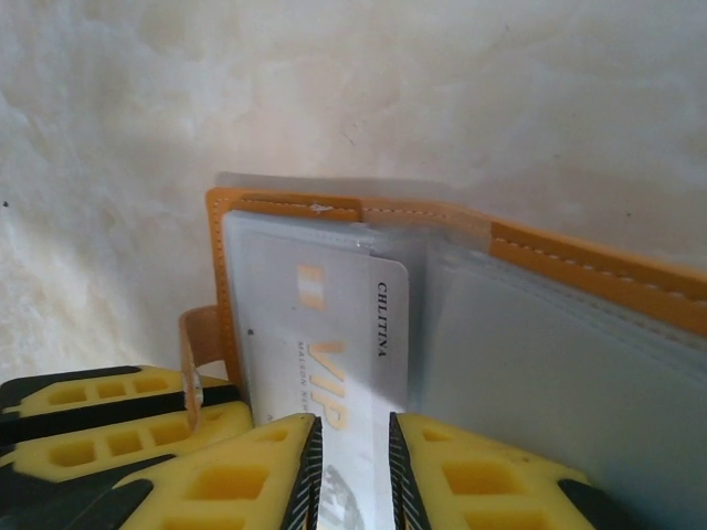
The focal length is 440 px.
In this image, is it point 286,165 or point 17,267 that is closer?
point 286,165

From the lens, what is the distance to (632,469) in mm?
77

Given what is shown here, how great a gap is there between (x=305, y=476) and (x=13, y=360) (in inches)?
13.86

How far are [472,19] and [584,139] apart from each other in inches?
1.29

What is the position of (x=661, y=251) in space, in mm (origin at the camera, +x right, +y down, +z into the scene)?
(56, -3, 78)

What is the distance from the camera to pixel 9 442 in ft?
0.381

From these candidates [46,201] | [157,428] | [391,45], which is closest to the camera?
[391,45]

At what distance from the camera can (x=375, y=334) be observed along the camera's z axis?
10.0 cm

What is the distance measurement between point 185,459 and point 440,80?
8.8cm

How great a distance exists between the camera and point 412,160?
0.332 feet

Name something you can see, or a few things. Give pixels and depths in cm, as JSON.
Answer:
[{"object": "glossy grey credit card", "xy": [344, 332], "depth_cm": 10.6}]

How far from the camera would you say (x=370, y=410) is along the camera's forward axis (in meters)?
0.107

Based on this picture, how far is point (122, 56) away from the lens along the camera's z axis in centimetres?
15.5

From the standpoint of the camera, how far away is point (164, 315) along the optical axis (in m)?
0.182

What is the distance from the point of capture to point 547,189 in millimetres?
86

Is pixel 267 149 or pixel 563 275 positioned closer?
pixel 563 275

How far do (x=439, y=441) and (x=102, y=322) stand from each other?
20.1 cm

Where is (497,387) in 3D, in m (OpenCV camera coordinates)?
(0.031, 0.025, 0.094)
